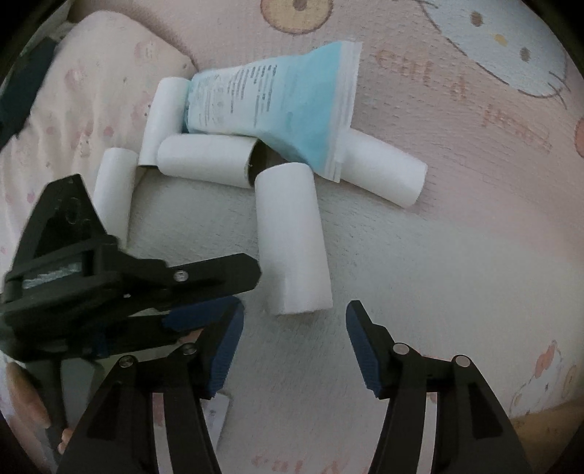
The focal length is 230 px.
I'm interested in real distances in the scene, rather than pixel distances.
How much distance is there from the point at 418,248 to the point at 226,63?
27.4 centimetres

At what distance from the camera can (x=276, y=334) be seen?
15.7cm

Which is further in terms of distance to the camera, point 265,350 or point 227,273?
point 265,350

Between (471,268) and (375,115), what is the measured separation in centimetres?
15.3

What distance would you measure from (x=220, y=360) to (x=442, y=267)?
17.0cm

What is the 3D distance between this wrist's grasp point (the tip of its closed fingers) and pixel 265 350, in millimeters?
54

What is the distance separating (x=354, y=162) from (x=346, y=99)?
0.133 feet

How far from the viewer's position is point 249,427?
0.130 metres

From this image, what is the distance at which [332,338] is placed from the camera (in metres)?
0.152

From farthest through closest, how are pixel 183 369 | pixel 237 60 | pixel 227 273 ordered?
pixel 237 60
pixel 227 273
pixel 183 369

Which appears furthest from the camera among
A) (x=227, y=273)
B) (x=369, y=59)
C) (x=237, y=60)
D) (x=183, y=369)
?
(x=237, y=60)

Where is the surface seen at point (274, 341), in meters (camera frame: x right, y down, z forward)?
(-0.014, 0.072, 0.155)

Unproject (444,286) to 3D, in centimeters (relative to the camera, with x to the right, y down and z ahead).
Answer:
(12.2, 3.5, 15.1)

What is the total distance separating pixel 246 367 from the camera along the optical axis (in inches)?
5.89

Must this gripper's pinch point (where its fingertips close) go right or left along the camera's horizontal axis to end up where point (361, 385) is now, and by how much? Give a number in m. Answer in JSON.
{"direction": "right", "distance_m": 0.050}

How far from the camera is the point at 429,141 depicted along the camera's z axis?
5.70 inches

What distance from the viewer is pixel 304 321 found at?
0.158 metres

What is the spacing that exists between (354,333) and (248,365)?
0.315 ft

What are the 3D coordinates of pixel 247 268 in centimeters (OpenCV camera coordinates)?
(-2.3, 1.3, 11.2)

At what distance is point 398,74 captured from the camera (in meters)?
0.136

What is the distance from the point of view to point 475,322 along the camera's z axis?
13.8 cm

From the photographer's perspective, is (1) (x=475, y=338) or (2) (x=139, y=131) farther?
(2) (x=139, y=131)

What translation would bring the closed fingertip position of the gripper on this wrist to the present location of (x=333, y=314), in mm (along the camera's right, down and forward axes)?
(28, 16, 28)

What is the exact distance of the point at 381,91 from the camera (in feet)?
0.488

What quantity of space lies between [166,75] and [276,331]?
0.931ft

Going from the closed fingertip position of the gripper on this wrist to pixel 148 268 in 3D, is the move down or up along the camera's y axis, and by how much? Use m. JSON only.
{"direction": "up", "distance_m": 0.025}
